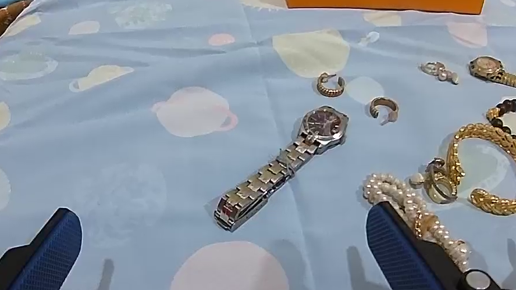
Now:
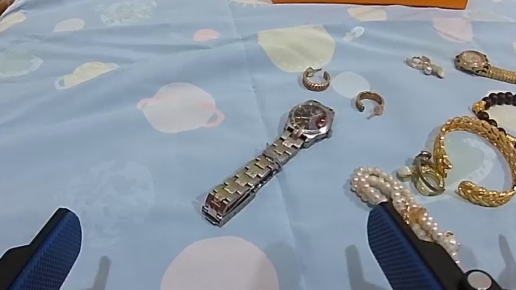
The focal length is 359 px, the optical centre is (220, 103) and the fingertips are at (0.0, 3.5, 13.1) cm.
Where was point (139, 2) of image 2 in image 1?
[155, 5]
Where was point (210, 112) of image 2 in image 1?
[224, 116]
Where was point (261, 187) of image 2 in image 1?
[273, 193]
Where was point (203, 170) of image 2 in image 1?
[215, 174]
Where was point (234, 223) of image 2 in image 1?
[245, 228]
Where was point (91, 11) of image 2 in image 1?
[106, 14]
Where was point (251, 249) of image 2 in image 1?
[260, 253]
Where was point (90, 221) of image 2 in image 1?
[99, 221]
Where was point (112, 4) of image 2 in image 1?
[127, 7]
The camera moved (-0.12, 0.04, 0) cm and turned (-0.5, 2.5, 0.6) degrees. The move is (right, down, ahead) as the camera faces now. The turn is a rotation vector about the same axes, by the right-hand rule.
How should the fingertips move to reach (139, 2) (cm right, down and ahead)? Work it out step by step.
Match in image 1: (155, 5)
Lens distortion: small
Without the rotation = (155, 5) rotated by (0.5, -2.5, -0.6) degrees = (137, 2)
Disparity in x = 137 - 139 = -2 px, too small to triangulate
Depth by eye ≈ 31.8 cm
Right of the camera ≈ -7.5 cm
Down from the camera ≈ -9.4 cm
Offset = (right, down, depth) - fingertips = (-7.5, -9.4, 31.8) - (0.0, 3.5, 13.1) = (-7.5, -12.9, 18.7) cm
Is that point where the fingertips would close? no
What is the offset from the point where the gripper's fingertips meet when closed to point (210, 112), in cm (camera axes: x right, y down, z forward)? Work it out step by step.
Match in image 1: (224, 116)
Lens distortion: small
Without the rotation = (224, 116) rotated by (0.5, -2.5, -0.6) degrees = (208, 113)
Disparity in x = 208 - 210 = -2 px, too small to triangulate
Depth by eye ≈ 20.5 cm
Right of the camera = (x - centre x) × depth / focal length = (210 - 220) × 20.5 / 359 = -0.6 cm
Down from the camera = (y - centre y) × depth / focal length = (112 - 103) × 20.5 / 359 = 0.5 cm
Offset = (right, down, depth) - fingertips = (-0.6, 0.5, 20.5) - (0.0, 3.5, 13.1) = (-0.6, -3.0, 7.4) cm
Is that point where the fingertips would close? no
